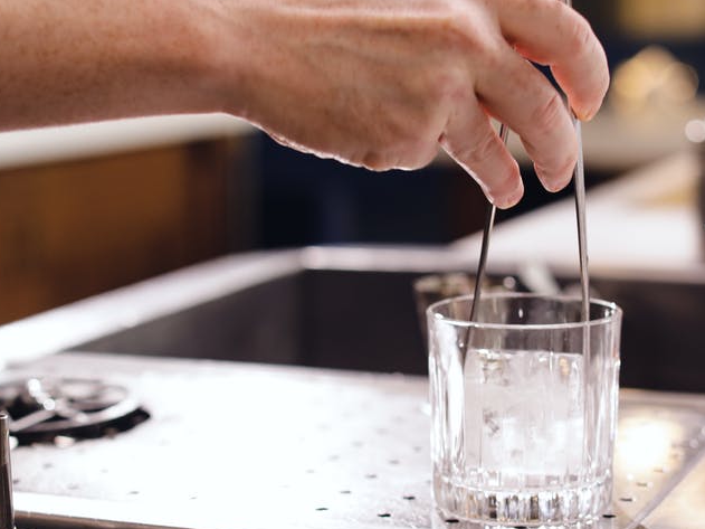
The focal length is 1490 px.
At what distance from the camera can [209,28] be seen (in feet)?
2.54

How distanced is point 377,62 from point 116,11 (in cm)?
14

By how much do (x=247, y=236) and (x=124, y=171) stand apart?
3.49 feet

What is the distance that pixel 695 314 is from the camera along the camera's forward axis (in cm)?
187

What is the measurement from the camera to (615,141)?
15.4ft

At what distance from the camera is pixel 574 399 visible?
2.86 ft

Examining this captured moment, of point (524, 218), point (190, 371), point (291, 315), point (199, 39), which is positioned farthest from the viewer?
point (524, 218)

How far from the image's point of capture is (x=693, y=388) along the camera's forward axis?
1.86 meters

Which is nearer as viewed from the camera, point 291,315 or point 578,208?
point 578,208

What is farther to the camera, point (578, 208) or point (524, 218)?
point (524, 218)

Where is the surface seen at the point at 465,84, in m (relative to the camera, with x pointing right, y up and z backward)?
(0.06, 0.10, -0.79)

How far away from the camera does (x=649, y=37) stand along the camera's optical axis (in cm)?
770

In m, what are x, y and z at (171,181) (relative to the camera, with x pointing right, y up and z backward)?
(-0.65, 0.30, -5.39)

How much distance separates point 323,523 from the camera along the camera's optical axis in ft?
2.97

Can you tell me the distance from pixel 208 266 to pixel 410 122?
3.84 feet

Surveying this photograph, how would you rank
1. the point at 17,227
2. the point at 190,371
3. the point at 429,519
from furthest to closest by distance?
the point at 17,227 > the point at 190,371 > the point at 429,519

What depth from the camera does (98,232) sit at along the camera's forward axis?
4.77 metres

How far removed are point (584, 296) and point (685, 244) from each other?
1.49 meters

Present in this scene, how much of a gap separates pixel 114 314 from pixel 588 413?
0.85m

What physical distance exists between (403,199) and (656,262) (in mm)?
3663

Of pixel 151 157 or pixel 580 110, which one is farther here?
pixel 151 157

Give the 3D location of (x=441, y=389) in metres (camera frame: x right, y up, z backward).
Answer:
(0.05, -0.08, -0.89)

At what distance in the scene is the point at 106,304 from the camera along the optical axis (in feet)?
5.55
